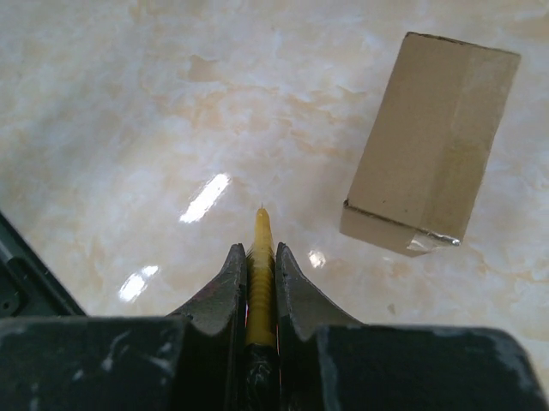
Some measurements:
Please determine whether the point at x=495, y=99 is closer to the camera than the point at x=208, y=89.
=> Yes.
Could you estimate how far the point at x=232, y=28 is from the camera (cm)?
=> 33.5
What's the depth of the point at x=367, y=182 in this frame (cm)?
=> 17.8
